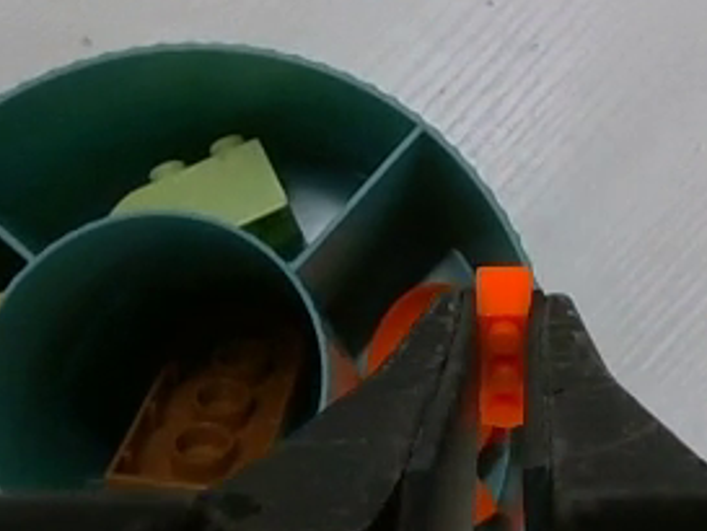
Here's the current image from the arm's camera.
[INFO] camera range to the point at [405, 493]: 78 mm
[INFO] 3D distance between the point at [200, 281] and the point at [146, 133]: 43 mm
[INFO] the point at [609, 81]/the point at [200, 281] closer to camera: the point at [200, 281]
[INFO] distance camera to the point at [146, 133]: 256 mm
